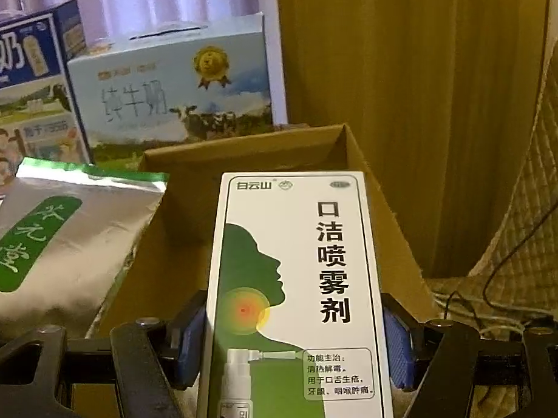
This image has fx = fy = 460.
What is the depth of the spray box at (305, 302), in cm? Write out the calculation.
Physical size ≈ 5.0 cm
Endpoints: (207, 297), (381, 306)
Size in the image = √((381 - 207)² + (306 - 297)²) = 174 px
Depth = focal length × physical size / size in the image = 460 × 5.0 / 174 = 13.2 cm
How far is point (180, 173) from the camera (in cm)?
46.1
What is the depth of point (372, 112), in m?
0.785
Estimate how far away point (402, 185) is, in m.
0.875
